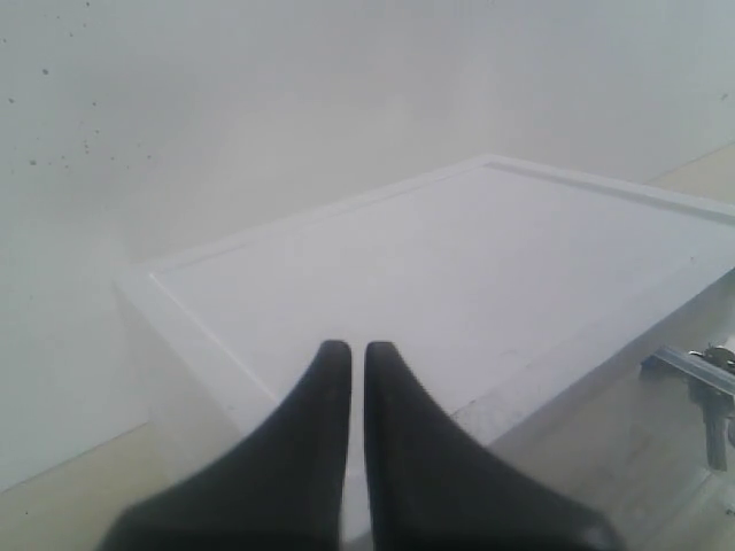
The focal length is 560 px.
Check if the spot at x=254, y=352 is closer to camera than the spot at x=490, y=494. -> no
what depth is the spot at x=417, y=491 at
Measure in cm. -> about 6.2 cm
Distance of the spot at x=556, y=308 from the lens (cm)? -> about 29.7 cm
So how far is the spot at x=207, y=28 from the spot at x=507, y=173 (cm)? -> about 28.1 cm
